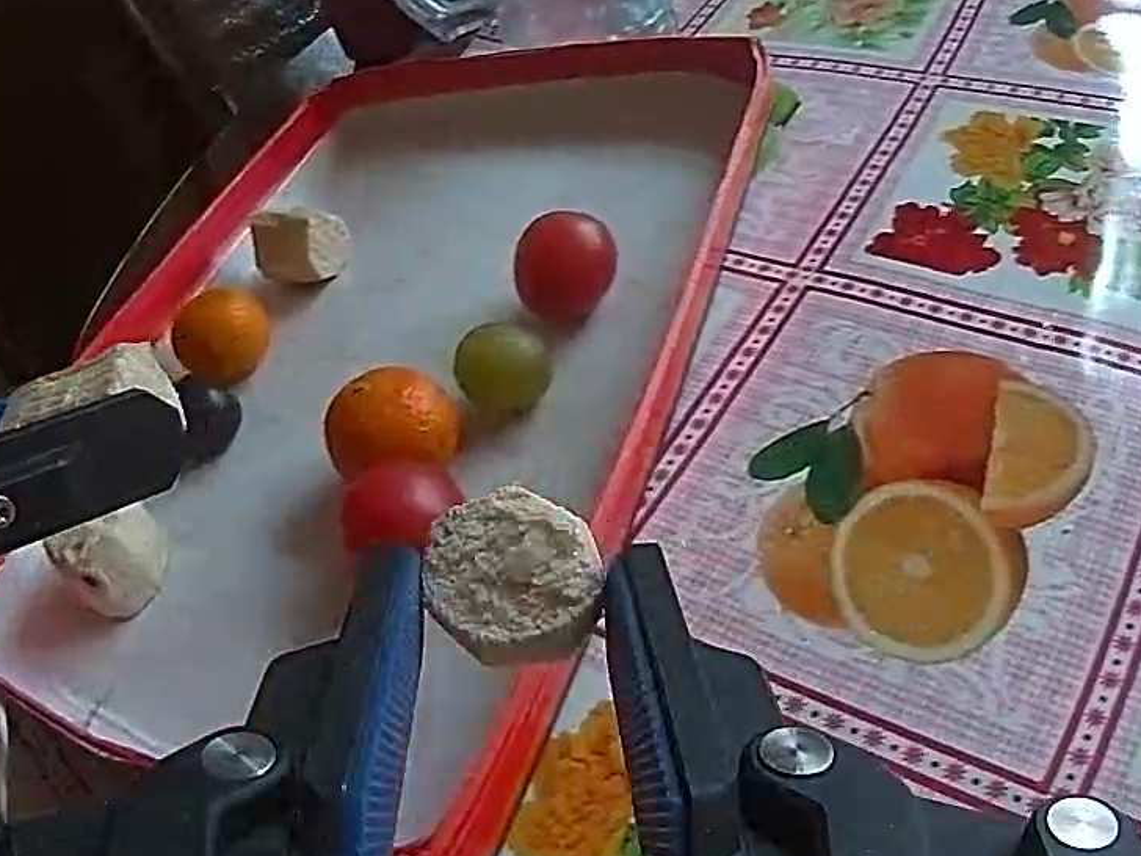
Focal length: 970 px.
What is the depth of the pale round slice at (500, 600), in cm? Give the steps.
Actual size ≈ 2.2 cm
Edges: (473, 656), (551, 500)
Size in the image = √((551 − 473)² + (656 − 500)²) = 174 px
Depth = focal length × actual size ÷ size in the image = 970 × 2.2 ÷ 174 = 12.3 cm
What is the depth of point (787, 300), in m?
0.28
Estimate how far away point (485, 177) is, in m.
0.37
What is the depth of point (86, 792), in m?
0.22
